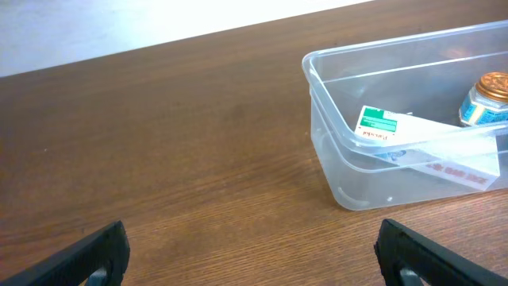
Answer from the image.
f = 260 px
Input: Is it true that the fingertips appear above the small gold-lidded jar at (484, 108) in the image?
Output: No.
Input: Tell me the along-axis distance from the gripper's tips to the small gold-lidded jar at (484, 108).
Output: Around 179 mm to go.
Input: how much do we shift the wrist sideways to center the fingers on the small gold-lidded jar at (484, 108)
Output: Approximately 234 mm right.
